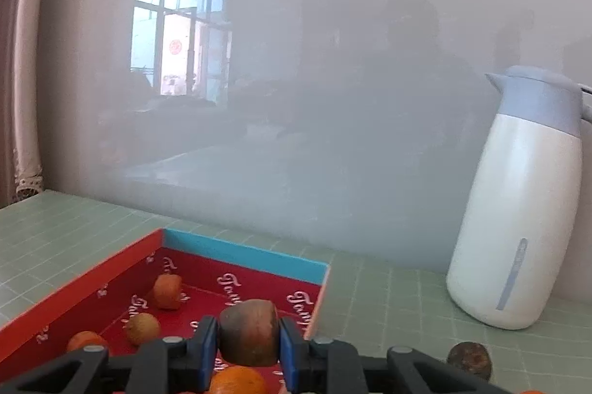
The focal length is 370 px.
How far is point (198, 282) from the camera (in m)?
0.362
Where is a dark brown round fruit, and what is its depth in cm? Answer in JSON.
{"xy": [249, 338], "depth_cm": 12.0}
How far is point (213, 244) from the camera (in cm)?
34.6
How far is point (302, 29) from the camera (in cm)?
42.0
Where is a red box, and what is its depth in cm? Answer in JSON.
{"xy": [222, 274], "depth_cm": 35.1}
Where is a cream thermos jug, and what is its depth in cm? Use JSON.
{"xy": [522, 206], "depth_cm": 27.4}
